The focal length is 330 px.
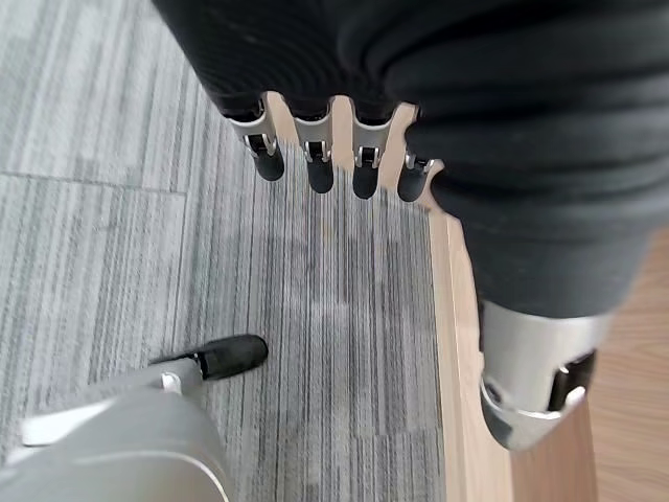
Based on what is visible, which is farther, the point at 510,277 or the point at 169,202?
the point at 169,202

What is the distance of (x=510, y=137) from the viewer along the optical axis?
1.87 inches

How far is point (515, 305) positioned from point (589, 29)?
4.5 cm

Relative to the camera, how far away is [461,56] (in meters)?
0.046

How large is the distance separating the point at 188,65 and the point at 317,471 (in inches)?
31.35

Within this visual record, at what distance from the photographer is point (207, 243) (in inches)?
23.18

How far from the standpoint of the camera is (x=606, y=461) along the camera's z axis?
0.654 m

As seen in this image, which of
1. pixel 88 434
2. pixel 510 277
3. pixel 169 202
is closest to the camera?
pixel 510 277

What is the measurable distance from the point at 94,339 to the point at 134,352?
60mm

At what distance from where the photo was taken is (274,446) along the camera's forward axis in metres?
0.565

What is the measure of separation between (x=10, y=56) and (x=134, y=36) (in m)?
0.204

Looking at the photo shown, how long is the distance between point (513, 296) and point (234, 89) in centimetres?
8.6

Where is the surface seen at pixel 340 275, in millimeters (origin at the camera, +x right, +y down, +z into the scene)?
(-5, 15, 662)

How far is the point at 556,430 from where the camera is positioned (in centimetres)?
66.1

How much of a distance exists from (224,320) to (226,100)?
0.525 m

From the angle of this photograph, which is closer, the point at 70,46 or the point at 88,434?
the point at 88,434

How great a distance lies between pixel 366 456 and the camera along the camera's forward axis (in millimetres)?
615

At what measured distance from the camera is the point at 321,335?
0.627 meters

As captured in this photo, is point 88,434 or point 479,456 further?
point 479,456

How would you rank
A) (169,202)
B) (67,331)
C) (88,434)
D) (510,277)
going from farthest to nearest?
1. (169,202)
2. (67,331)
3. (88,434)
4. (510,277)

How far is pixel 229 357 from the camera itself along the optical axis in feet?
1.766

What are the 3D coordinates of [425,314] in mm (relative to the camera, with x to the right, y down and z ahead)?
(181, 100, 710)

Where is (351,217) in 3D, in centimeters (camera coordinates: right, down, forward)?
(1.9, -10.9, 69.3)
